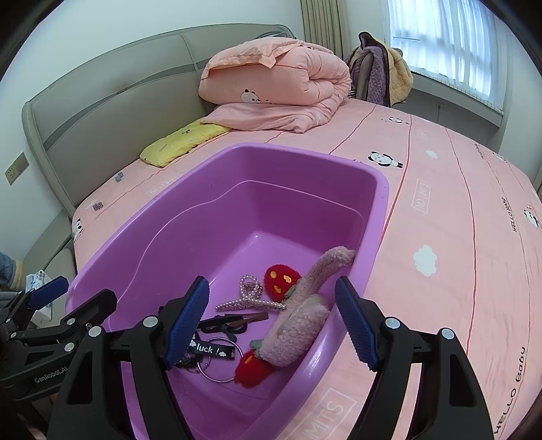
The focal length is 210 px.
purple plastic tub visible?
yes
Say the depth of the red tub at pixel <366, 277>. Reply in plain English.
The camera can't see the red tub from here.
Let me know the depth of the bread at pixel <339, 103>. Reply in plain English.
This photo doesn't show any bread.
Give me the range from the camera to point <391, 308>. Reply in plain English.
Along the camera's viewing axis, point <391, 308> is 0.281 meters out.
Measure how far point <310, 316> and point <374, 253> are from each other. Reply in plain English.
Point <374, 253> lies at a distance from point <310, 316> of about 0.069 meters.
